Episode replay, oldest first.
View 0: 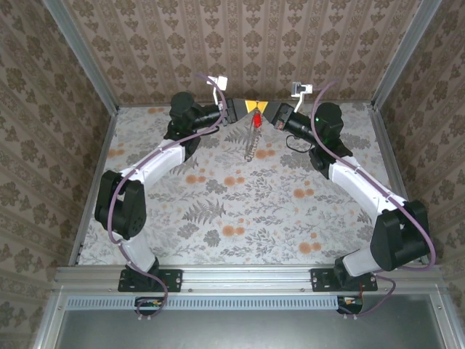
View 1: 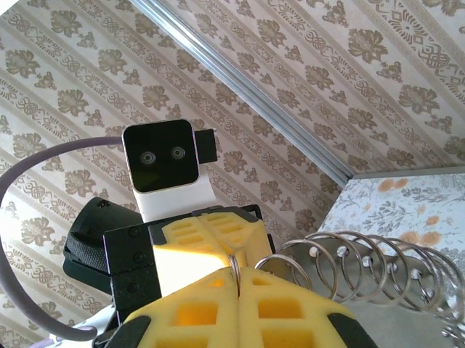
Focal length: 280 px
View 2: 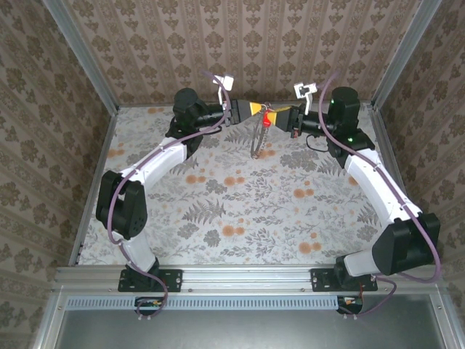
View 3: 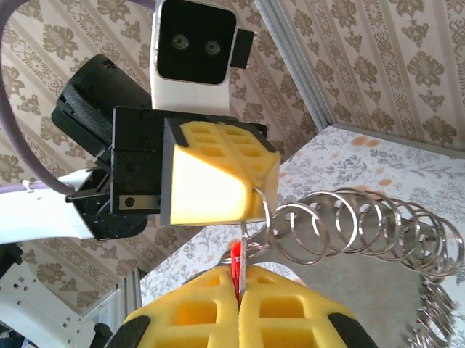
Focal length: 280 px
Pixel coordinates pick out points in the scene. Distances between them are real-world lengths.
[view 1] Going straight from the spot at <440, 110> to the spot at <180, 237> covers 539mm.
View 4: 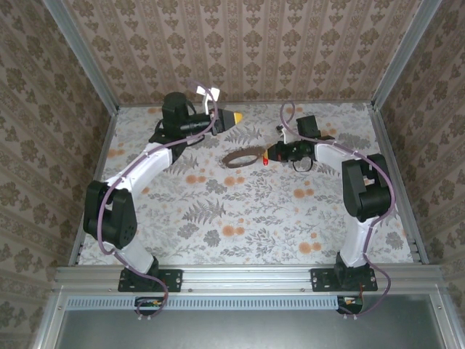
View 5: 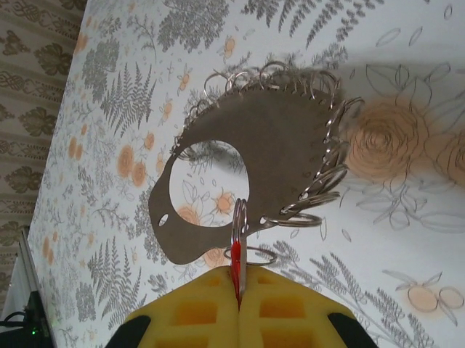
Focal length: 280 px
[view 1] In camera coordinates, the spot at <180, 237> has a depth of 129mm.
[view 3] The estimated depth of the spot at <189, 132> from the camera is 133mm.
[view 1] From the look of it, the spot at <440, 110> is 486mm from the camera.
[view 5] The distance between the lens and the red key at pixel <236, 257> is 88mm.
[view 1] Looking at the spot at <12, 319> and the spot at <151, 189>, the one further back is the spot at <12, 319>.
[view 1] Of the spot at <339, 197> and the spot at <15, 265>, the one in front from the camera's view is the spot at <15, 265>.
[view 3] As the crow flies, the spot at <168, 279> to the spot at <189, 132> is 670mm.
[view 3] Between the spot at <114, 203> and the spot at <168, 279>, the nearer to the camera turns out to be the spot at <114, 203>.
